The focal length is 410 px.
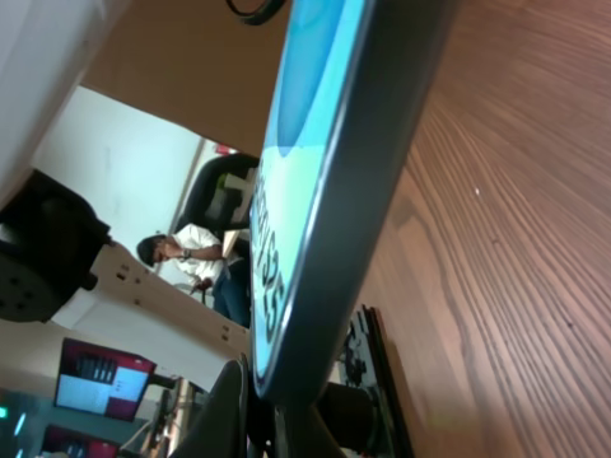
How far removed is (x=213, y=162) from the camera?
4.772ft

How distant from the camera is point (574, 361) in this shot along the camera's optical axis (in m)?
0.305

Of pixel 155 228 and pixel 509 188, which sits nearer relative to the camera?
pixel 509 188

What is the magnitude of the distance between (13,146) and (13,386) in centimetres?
403.8

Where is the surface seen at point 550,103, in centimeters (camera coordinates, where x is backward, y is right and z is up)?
(-39.5, 21.9, 11.3)

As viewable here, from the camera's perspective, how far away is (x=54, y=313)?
0.276 meters

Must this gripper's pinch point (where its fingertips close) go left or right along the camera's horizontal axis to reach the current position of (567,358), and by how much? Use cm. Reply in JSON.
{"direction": "right", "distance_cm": 19.3}

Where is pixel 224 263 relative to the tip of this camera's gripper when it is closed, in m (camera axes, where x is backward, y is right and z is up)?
(-2.684, -0.544, -0.204)

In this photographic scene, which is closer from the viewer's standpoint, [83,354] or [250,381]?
[250,381]

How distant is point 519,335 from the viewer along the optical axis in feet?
1.143

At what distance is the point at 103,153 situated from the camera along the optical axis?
269.1cm

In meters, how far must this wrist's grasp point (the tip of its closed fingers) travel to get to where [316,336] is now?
0.037

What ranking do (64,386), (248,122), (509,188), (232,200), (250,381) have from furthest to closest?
1. (232,200)
2. (64,386)
3. (248,122)
4. (509,188)
5. (250,381)

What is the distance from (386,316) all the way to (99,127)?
265.3 cm

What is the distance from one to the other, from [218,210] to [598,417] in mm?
1908

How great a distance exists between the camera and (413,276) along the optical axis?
501 mm

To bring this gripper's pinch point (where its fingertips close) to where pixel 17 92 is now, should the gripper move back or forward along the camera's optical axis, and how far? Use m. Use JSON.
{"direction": "forward", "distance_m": 0.111}

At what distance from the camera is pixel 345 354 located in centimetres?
53.1

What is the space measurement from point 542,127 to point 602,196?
99 millimetres

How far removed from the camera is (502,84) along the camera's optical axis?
465 mm

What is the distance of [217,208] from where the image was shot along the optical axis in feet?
6.791

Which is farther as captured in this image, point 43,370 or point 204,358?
point 43,370

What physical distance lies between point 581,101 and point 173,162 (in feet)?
8.919

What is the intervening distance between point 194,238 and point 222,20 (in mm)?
2385

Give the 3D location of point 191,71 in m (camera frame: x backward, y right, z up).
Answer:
(-0.725, -0.206, 0.284)

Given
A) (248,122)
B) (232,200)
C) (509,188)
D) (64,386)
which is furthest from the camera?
(232,200)

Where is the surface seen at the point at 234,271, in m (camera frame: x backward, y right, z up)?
(-2.610, -0.455, -0.272)
